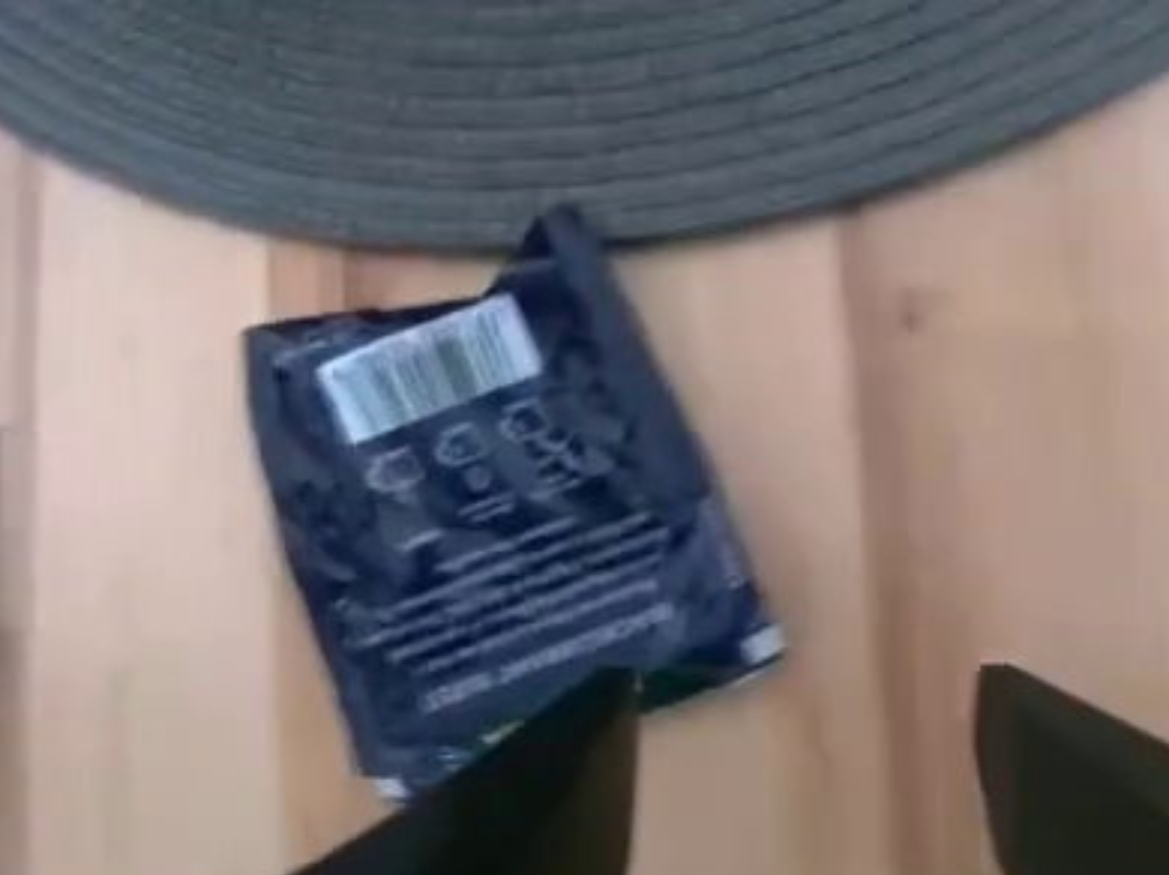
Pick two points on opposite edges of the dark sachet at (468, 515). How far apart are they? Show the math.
Real size ≈ 6.0 cm
Edge pixels: (299, 581), (687, 430)
Apparent size = √((687 - 299)² + (581 - 430)²) = 416 px
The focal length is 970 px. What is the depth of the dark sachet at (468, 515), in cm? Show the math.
Depth = focal length × real size / apparent size = 970 × 6.0 / 416 = 14.0 cm
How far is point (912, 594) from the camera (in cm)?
14.0
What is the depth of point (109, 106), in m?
0.16
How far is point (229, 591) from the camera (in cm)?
15.2
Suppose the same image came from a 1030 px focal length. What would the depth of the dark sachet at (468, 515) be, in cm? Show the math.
Depth = focal length × real size / apparent size = 1030 × 6.0 / 416 = 14.9 cm
